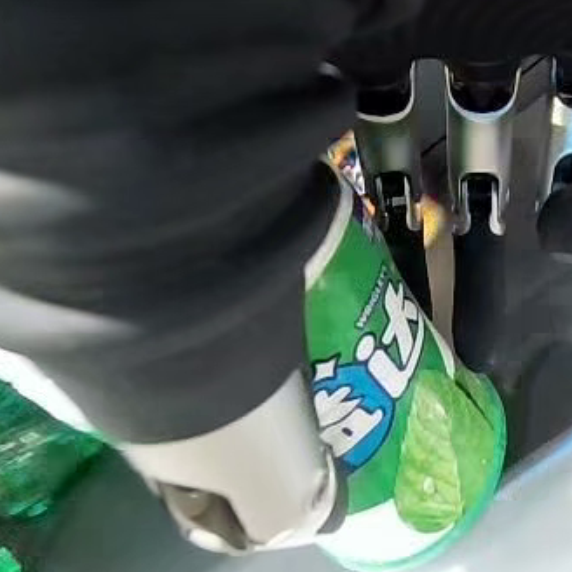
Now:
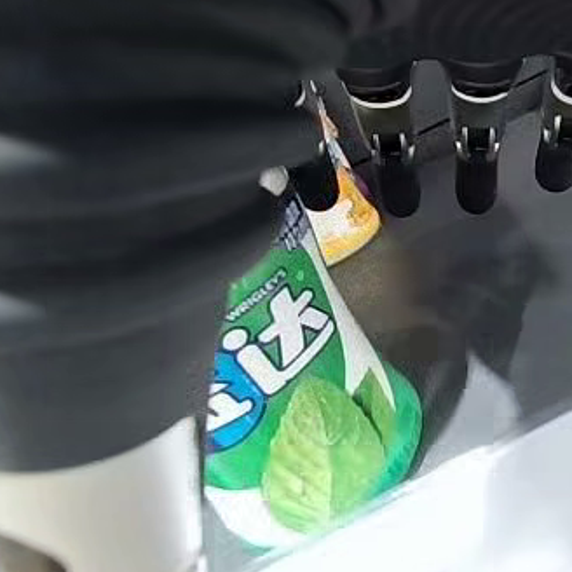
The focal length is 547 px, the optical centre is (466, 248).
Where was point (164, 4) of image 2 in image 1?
on the gripper
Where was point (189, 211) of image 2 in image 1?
on the gripper
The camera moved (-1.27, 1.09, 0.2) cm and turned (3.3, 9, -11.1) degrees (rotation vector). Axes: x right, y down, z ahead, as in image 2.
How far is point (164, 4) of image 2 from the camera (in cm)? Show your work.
Match in image 1: it moves with the camera, so can't triangulate
Depth by eye ~ 4.5 cm
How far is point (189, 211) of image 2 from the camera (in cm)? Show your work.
Match in image 1: it moves with the camera, so can't triangulate
Depth by eye ~ 5.5 cm
